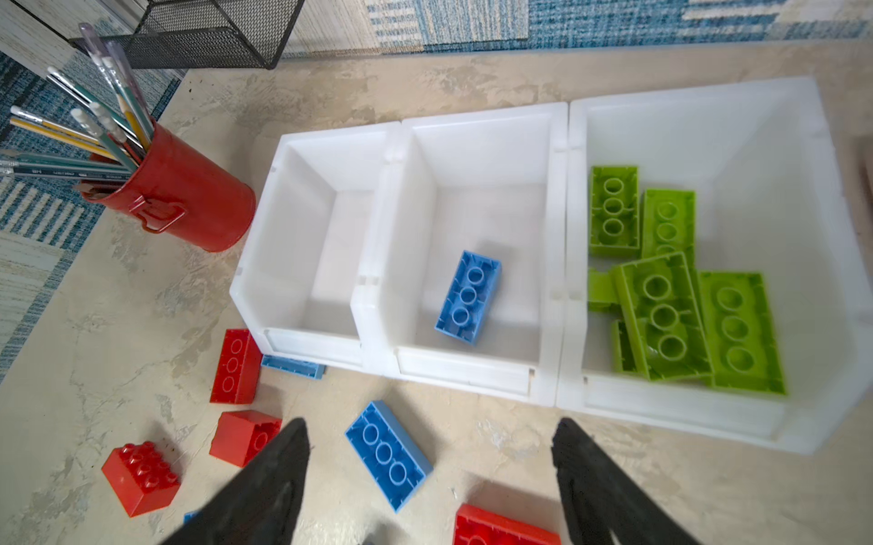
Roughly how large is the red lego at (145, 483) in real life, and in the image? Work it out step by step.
True size ≈ 6.5 cm
Edges: (123, 446), (160, 508)
Size in pixels = √((160 - 123)² + (508 - 446)²) = 72 px
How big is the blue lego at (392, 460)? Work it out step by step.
True size ≈ 6.4 cm
Edges: (359, 416), (414, 490)
Size in pixels = √((414 - 359)² + (490 - 416)²) = 92 px
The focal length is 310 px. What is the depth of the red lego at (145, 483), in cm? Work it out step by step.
Depth = focal length · true size / size in pixels = 310 · 6.5 / 72 = 28.0 cm
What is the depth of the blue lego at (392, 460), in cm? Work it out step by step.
Depth = focal length · true size / size in pixels = 310 · 6.4 / 92 = 21.6 cm
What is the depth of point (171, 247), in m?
0.404
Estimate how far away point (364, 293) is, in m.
0.202
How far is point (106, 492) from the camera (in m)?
0.312
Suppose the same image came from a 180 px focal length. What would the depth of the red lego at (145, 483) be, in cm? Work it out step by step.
Depth = focal length · true size / size in pixels = 180 · 6.5 / 72 = 16.2 cm
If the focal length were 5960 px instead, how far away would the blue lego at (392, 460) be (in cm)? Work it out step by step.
Depth = focal length · true size / size in pixels = 5960 · 6.4 / 92 = 414.6 cm
